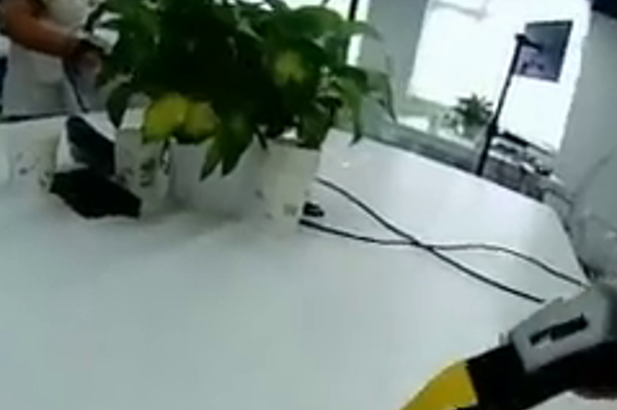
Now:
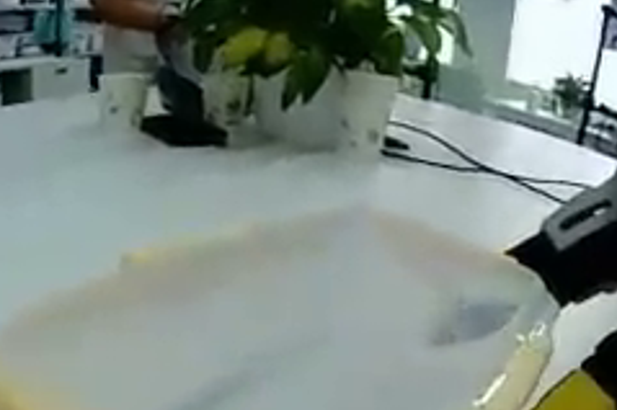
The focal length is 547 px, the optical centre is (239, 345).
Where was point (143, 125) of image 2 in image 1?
[53, 185]
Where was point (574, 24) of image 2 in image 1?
[484, 48]
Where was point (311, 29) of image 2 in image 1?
[235, 96]
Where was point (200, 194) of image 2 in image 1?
[121, 297]
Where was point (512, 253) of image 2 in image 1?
moved
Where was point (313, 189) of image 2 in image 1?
[234, 283]
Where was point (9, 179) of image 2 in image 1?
out of view
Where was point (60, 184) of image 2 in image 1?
out of view
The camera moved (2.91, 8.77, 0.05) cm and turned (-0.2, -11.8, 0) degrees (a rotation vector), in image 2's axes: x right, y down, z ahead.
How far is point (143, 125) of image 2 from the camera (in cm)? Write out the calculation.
In image 1: (53, 185)
Lens distortion: too large to triangulate
Depth by eye ≈ 69.2 cm
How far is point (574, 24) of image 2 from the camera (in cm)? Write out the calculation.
In image 1: (484, 48)
Lens distortion: too large to triangulate
Depth by eye ≈ 402.6 cm
